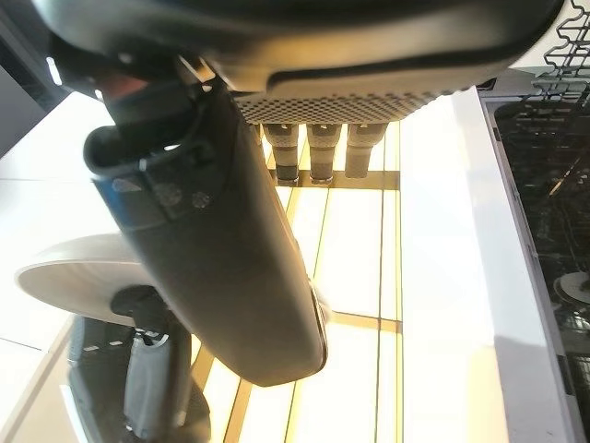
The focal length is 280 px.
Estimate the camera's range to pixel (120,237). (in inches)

Close to 5.1 in.

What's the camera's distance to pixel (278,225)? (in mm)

It's roughly 76 mm from the lens.

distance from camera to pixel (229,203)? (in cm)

Depth: 6.0 cm.

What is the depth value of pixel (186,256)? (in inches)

About 2.5 in from the camera.

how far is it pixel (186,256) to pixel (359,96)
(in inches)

It's about 2.1 in.

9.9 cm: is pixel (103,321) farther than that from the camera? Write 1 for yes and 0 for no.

1

